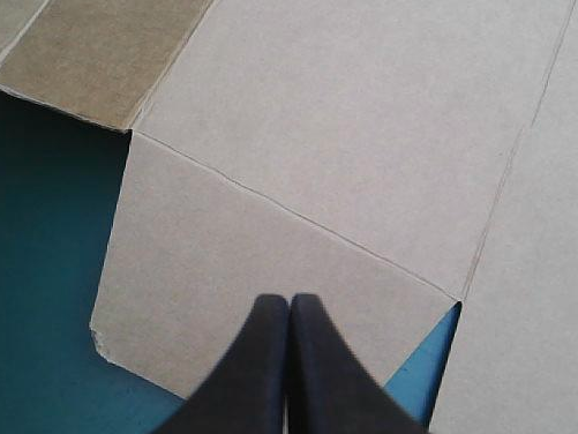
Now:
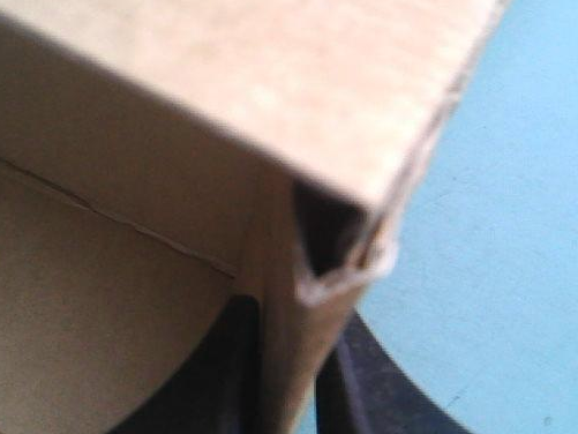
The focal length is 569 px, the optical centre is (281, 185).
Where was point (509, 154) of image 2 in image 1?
out of view
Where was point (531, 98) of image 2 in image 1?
out of view
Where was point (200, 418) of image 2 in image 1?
on the gripper
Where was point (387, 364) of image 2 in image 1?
on the gripper
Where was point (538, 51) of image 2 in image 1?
out of view
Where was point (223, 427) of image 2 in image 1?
on the gripper
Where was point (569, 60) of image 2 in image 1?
out of view
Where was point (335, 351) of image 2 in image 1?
on the gripper
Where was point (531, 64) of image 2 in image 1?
out of view
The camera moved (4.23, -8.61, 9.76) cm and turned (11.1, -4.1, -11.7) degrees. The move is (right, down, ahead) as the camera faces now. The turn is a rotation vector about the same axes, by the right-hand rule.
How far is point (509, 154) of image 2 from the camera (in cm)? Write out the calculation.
In image 1: out of view, so can't triangulate
Depth by eye ~ 30.5 cm
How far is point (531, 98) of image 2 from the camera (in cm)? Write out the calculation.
In image 1: out of view, so can't triangulate
Depth by eye ~ 32.4 cm
